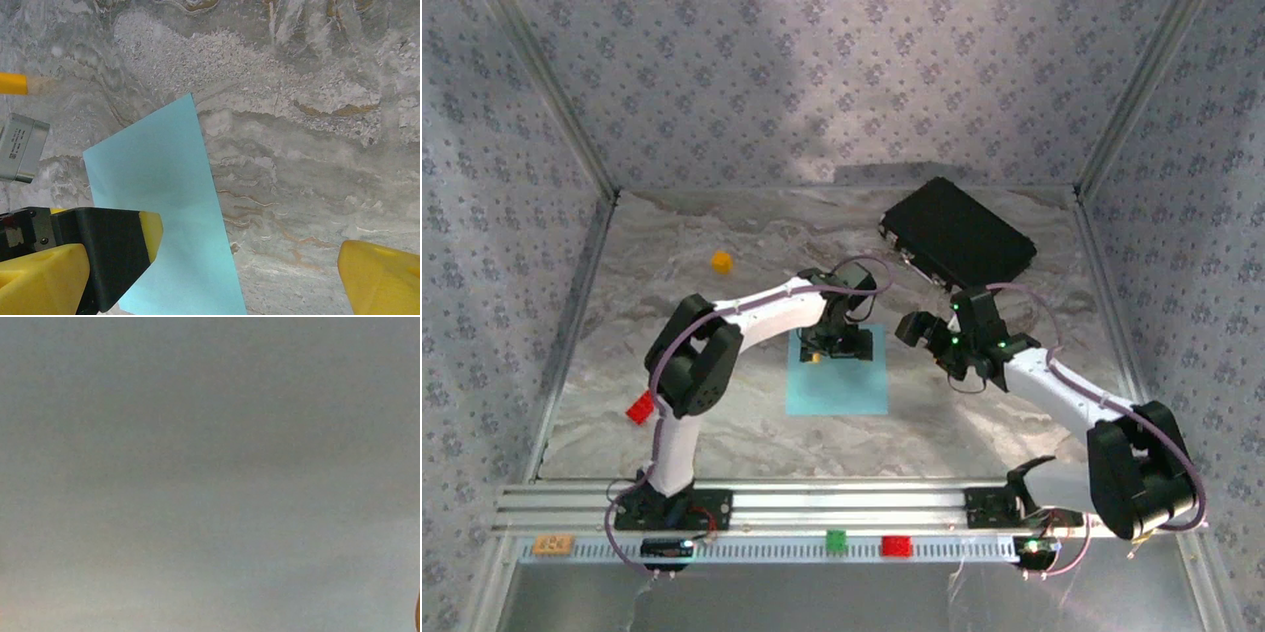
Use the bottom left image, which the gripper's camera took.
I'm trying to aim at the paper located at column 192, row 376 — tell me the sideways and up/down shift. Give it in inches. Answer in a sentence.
For a straight-on approach to the paper located at column 192, row 376, shift the end effector 0.1 inches left and 1.7 inches up.
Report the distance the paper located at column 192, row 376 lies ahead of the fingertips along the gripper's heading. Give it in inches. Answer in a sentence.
The forward distance from the fingertips along the tool axis to the paper located at column 192, row 376 is 0.5 inches.
